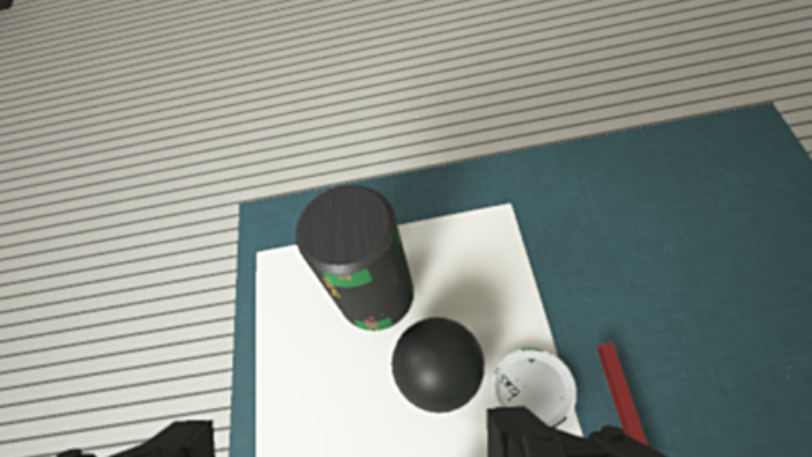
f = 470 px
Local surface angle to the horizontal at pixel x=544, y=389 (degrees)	0°
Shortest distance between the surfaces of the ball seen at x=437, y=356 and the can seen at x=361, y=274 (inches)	0.8 inches
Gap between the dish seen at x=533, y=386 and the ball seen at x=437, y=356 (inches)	0.5 inches
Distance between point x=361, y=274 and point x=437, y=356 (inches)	2.9 inches
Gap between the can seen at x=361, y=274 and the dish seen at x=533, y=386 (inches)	3.2 inches
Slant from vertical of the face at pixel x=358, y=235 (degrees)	90°
